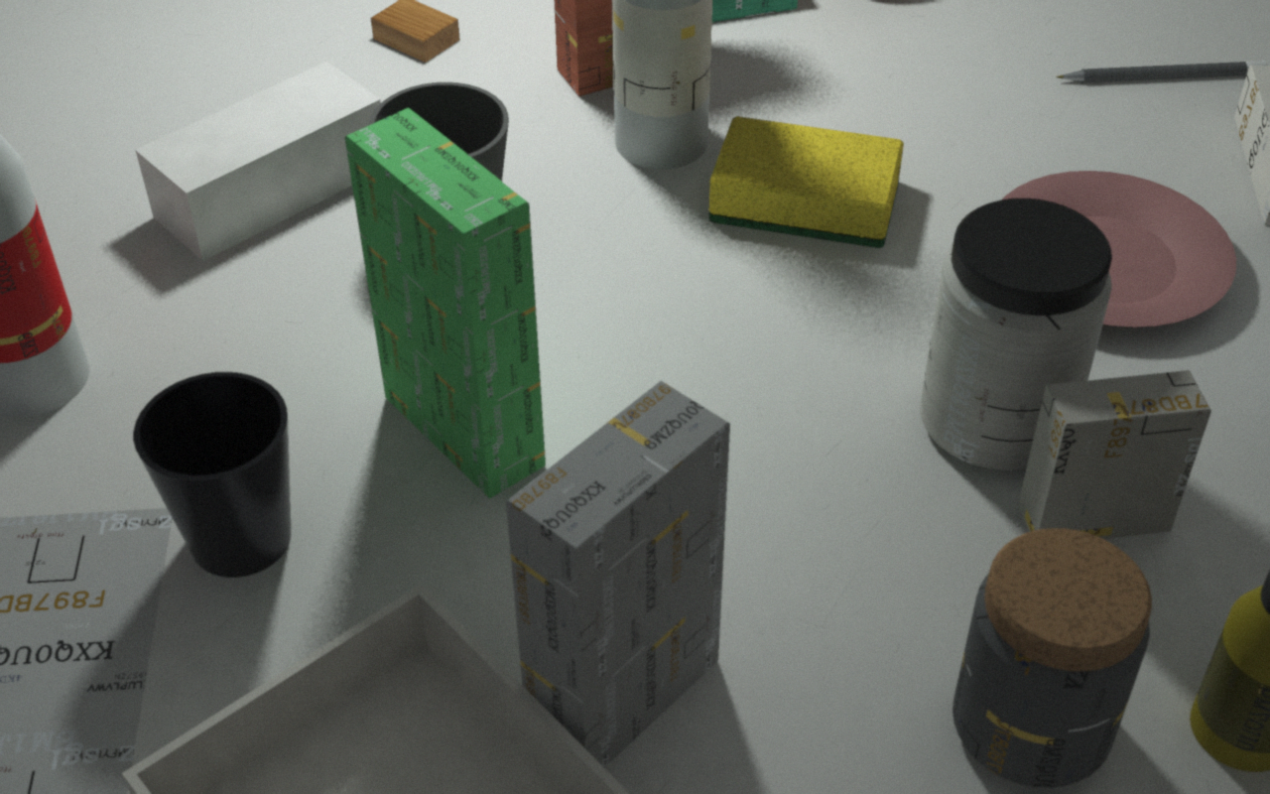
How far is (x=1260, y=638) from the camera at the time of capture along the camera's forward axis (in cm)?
68.5

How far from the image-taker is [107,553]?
32.48 inches

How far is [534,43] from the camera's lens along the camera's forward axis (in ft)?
3.775

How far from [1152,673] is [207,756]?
0.429m

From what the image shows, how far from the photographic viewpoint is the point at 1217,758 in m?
0.736

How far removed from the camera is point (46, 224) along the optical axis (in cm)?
101.1

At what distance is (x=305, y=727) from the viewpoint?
748 millimetres

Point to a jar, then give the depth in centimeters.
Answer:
(1052,657), 66.3 centimeters

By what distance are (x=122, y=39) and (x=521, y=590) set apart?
666 mm

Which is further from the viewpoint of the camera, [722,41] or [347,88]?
[722,41]

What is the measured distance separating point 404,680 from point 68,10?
0.655 m

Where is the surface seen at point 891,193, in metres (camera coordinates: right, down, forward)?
(0.151, -0.120, 0.978)

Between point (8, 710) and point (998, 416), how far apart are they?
1.615 feet

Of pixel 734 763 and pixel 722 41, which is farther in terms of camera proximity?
pixel 722 41

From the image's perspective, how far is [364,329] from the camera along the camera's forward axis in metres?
0.942

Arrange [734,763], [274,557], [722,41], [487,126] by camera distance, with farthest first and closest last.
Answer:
[722,41], [487,126], [274,557], [734,763]

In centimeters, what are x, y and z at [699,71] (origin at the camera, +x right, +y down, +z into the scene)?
(4.0, -19.8, 100.8)

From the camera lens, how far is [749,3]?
1165mm

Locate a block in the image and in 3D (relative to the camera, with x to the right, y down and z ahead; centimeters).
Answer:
[415, 29], at (-15.0, -25.1, 113.1)
